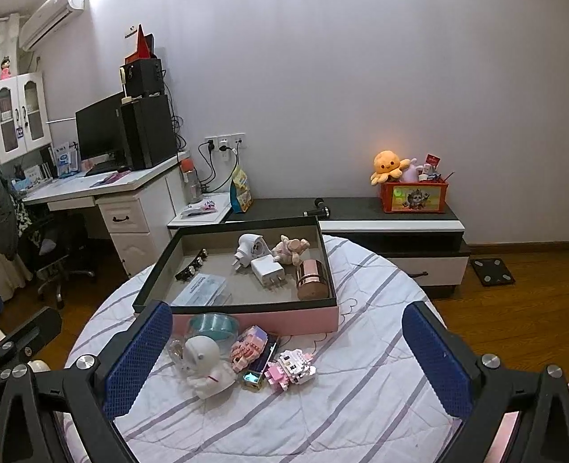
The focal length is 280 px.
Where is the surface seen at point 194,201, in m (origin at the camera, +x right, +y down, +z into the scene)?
(-0.524, -0.170, 1.538)

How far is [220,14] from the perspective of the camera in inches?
44.43

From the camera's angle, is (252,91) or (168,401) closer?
(168,401)

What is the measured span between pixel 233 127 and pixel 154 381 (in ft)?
4.567

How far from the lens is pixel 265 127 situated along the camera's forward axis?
1414 millimetres

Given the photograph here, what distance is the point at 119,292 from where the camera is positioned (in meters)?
0.446

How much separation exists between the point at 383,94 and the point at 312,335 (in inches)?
51.06

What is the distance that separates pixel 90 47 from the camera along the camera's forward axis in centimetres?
126.9

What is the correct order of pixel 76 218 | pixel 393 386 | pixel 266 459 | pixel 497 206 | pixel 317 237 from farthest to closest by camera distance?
pixel 76 218
pixel 497 206
pixel 317 237
pixel 393 386
pixel 266 459

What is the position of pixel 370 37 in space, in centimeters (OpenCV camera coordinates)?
(43.4, -97.0, 108.6)

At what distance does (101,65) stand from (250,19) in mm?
1112

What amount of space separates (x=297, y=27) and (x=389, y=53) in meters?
0.487

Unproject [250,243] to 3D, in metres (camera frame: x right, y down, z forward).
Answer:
(-0.058, 0.020, 0.472)

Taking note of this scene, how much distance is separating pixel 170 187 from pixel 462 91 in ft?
5.480

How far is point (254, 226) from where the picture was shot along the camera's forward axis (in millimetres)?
534

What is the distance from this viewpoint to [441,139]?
49.77 inches

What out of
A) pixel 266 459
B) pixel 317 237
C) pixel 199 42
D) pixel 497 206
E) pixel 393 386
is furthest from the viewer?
pixel 497 206

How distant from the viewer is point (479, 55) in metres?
0.979

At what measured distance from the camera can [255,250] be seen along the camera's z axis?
0.495 m

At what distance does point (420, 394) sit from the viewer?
237 millimetres

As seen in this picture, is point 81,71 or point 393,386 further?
point 81,71

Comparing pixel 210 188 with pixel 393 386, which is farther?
pixel 210 188

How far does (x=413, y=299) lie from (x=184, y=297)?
0.340 meters
